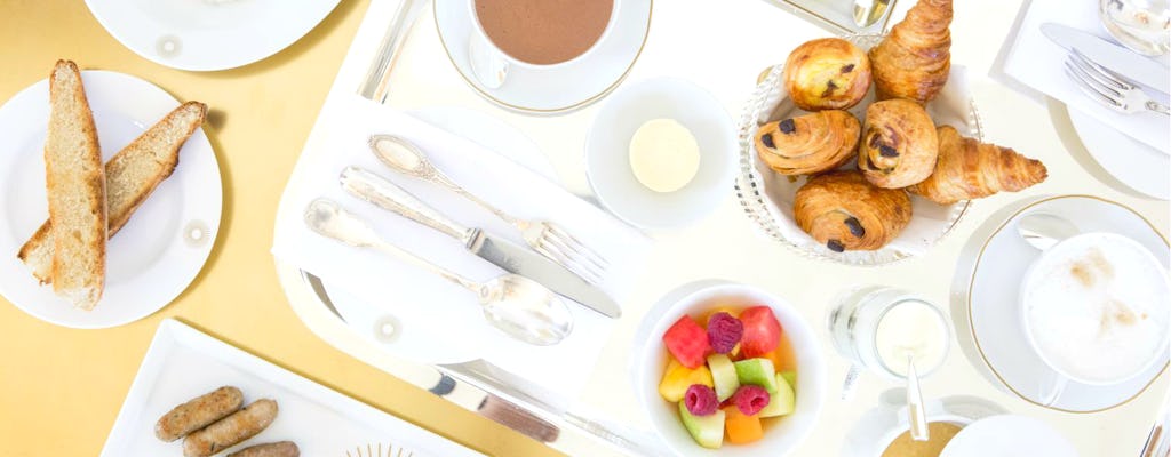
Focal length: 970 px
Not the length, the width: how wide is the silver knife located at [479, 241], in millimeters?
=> 17 mm.
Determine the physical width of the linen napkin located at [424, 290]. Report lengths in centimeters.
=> 15.7 cm.
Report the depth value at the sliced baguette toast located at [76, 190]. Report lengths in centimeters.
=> 70.2 cm.
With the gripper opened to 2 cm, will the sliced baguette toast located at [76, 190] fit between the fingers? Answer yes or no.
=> No.
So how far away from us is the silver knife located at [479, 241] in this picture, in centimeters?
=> 67.1 cm.
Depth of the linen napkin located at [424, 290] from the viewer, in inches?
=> 26.8 in.
